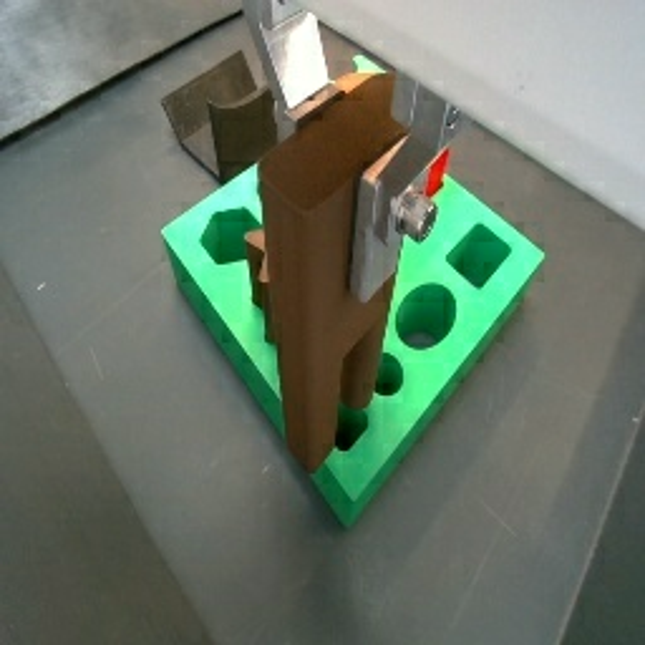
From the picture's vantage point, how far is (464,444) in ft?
0.992

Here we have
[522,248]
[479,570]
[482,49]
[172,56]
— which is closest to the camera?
[482,49]

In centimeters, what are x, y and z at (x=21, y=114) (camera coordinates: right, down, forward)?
(-34.6, -18.6, 46.0)

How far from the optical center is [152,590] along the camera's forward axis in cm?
23.9

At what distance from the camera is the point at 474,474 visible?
0.957ft

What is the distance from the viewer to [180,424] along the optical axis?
307 millimetres

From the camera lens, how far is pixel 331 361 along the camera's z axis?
0.174 m

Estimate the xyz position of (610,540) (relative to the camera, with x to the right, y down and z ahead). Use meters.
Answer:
(0.200, 0.109, 0.265)

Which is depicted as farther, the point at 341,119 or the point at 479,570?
the point at 479,570

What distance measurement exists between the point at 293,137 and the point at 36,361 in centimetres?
29.0

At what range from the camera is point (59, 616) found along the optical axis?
19.8 cm

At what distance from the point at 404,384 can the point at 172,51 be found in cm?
51.3

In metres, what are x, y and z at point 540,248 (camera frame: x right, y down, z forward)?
(0.229, -0.059, 0.397)

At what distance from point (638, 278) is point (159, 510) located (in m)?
0.457

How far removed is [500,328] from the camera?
33.9 centimetres

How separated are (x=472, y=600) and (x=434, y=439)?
8.5cm

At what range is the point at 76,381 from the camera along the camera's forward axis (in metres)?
0.323

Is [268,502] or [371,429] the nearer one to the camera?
[371,429]

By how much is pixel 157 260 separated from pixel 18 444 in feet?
0.567

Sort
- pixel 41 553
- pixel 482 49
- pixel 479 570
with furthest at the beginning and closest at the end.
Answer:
pixel 479 570, pixel 41 553, pixel 482 49

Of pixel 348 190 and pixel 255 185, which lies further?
pixel 255 185

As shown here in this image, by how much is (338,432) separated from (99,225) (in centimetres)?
29.8

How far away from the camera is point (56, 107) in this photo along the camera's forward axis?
0.479m
